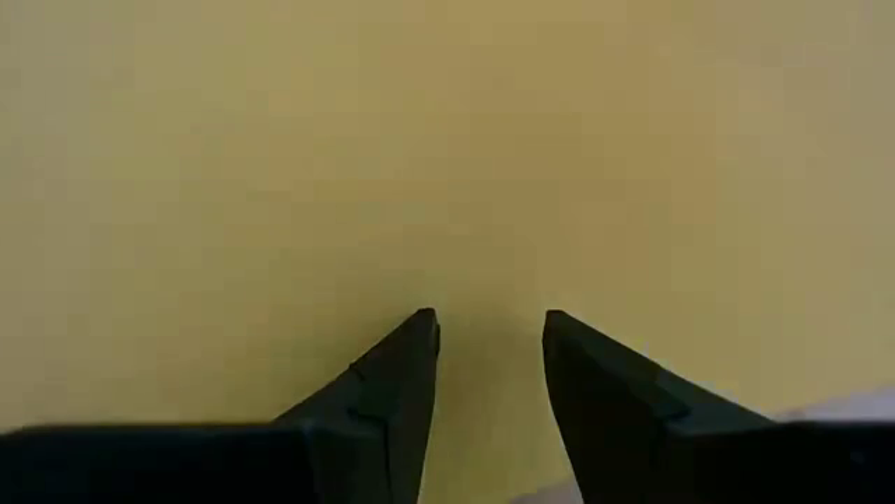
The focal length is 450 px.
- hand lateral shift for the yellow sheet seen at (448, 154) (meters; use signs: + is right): -0.011
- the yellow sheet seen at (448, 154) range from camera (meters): 0.112
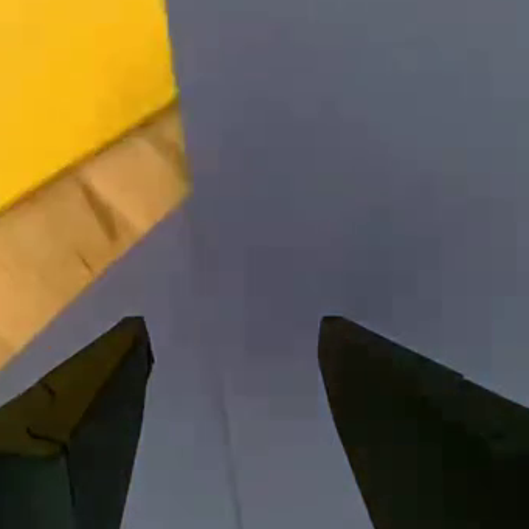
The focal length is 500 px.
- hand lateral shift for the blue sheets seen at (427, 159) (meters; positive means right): +0.042
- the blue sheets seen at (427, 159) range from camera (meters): 0.111
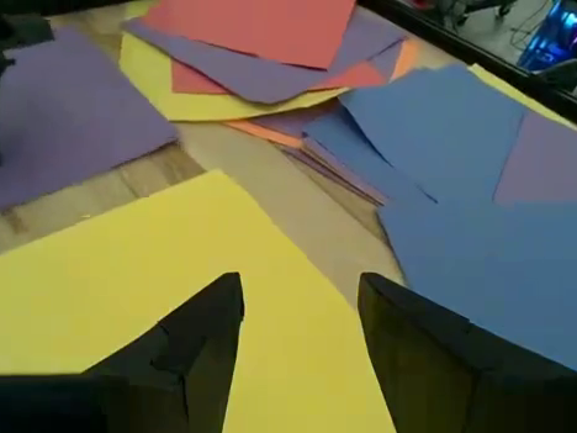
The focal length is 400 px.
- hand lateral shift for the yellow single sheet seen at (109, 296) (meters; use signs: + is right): -0.106
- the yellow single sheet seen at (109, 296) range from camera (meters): 0.246
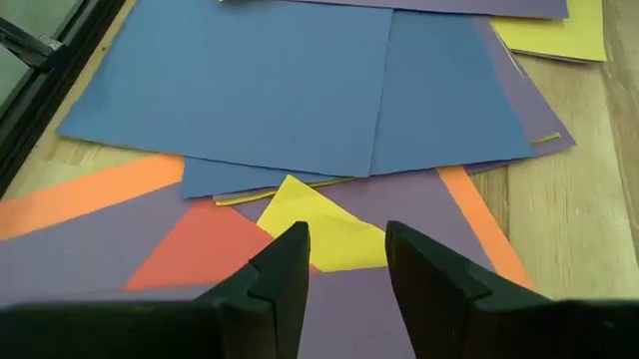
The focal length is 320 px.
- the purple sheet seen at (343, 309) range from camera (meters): 0.182
